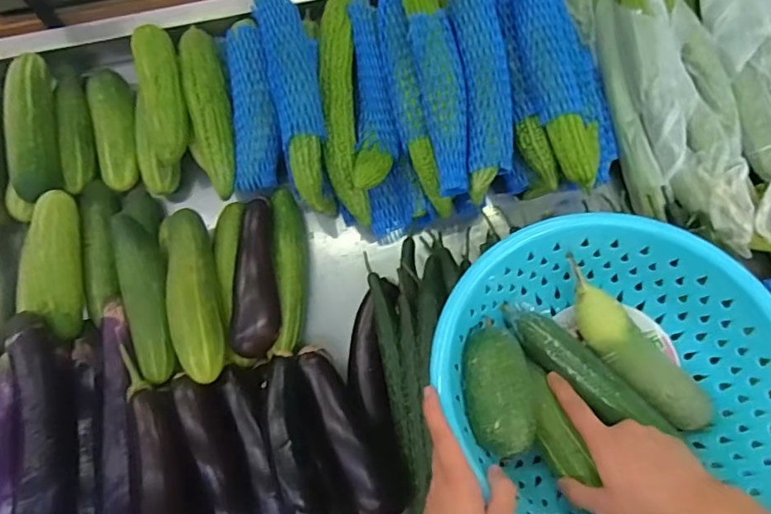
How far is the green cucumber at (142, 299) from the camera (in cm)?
65.7
